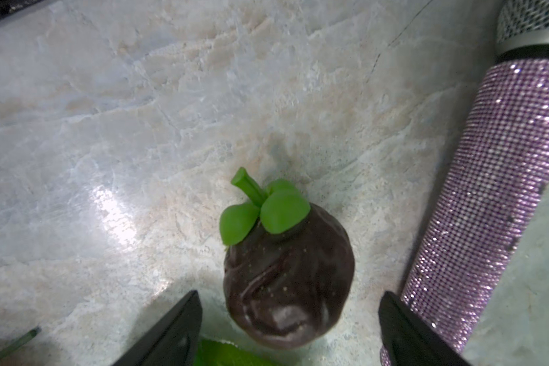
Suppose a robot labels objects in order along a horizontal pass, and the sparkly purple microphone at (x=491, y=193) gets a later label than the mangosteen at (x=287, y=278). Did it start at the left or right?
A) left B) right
A
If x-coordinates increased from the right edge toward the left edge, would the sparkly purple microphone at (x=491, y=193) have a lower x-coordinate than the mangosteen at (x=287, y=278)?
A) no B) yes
B
